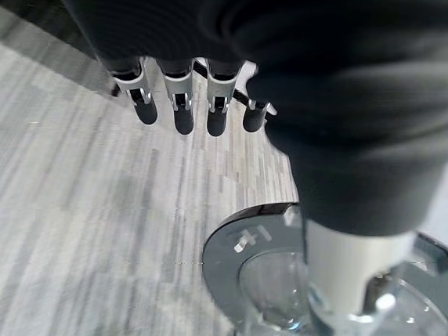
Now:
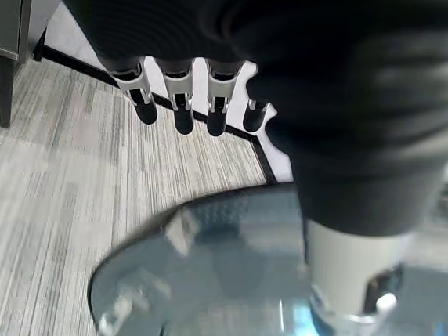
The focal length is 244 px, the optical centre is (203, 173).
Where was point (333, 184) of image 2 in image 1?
on the gripper
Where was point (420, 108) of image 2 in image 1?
on the gripper
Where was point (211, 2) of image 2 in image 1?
on the gripper
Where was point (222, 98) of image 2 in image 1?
on the gripper
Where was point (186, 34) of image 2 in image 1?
on the gripper
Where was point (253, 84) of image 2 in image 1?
on the gripper
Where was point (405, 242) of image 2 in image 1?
on the gripper
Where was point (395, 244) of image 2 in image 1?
on the gripper
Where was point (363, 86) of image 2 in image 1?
on the gripper
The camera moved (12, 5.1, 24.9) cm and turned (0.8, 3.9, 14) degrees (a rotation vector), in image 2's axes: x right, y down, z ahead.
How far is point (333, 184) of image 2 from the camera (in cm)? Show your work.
In image 1: it moves with the camera, so can't triangulate
Depth ≈ 7.1 cm
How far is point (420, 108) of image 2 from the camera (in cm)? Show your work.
In image 1: it moves with the camera, so can't triangulate
Depth ≈ 5.5 cm
